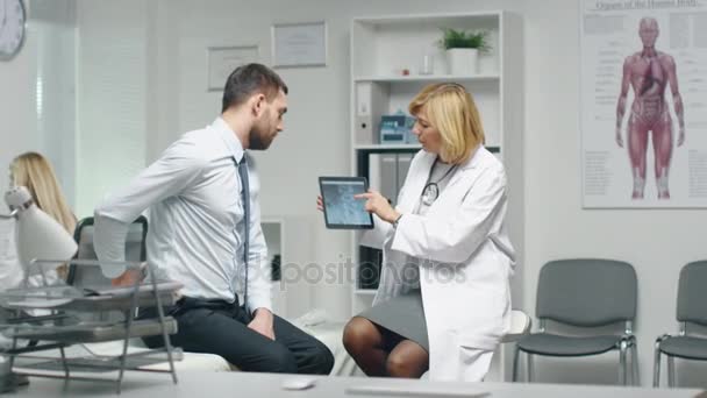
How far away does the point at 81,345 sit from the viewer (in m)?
2.28

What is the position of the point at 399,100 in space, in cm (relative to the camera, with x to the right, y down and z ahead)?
(25, -53, 576)

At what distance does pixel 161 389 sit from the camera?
6.89ft

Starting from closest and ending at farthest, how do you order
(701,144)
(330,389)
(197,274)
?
(330,389) → (197,274) → (701,144)

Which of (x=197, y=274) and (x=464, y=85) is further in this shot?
(x=464, y=85)

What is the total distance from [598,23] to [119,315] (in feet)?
12.6

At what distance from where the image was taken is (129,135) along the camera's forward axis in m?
5.96

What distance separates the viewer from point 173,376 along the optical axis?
217cm

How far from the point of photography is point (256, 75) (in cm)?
361

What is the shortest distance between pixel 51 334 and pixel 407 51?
3856 millimetres

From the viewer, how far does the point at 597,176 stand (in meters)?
5.46

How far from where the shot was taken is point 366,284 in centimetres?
556

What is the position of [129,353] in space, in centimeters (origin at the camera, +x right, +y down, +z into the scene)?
(-47, 32, 225)

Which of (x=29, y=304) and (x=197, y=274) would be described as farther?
(x=197, y=274)

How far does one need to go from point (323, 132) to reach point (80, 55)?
1.46 metres

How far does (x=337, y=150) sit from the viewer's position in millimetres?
5875

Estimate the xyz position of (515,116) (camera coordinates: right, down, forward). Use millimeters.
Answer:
(825, -417, 5457)

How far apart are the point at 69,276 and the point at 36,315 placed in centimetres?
21

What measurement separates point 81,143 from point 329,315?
174cm

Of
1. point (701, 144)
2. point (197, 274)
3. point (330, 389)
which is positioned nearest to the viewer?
point (330, 389)

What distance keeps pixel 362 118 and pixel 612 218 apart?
137 cm

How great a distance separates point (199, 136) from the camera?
348 cm

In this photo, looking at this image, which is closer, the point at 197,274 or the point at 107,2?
the point at 197,274
